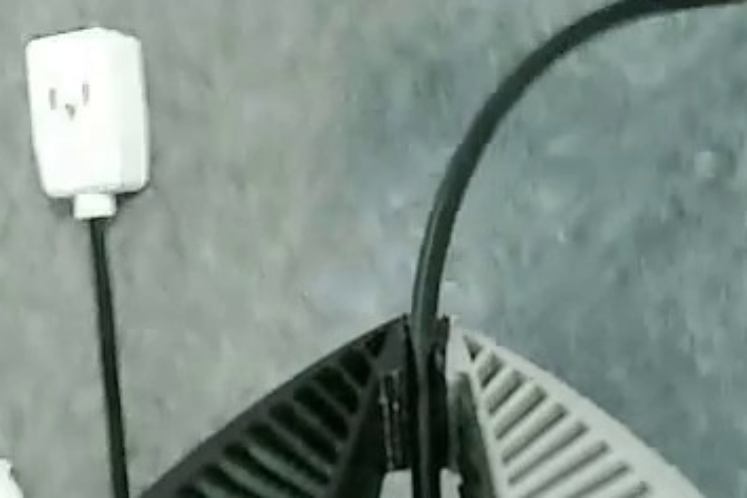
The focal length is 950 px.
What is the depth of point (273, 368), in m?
0.28
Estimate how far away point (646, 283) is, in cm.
25.2
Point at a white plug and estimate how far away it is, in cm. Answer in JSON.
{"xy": [85, 74], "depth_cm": 28.4}
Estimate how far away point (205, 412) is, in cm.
29.1
